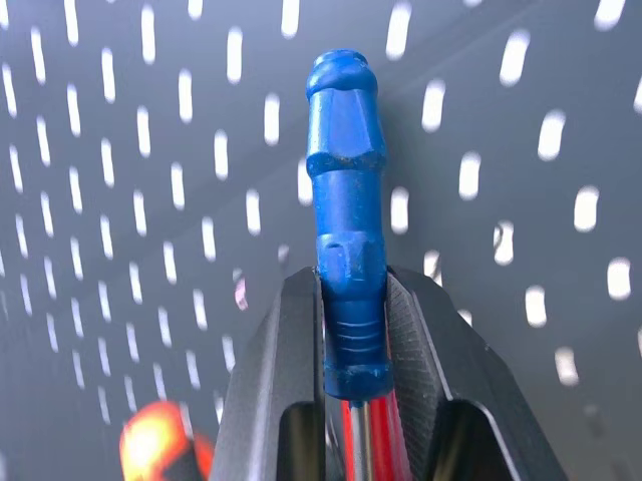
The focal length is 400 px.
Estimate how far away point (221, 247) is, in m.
0.152
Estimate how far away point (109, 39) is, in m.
0.148
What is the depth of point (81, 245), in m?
0.180
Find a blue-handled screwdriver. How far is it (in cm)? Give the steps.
Location: (347, 199)
Endpoints: (318, 265), (385, 263)
Apparent span = √((385 − 318)² + (265 − 263)²) = 67 px
Real span ≈ 1.6 cm
Depth = focal length × real span ÷ apparent span = 400 × 1.6 ÷ 67 = 9.6 cm
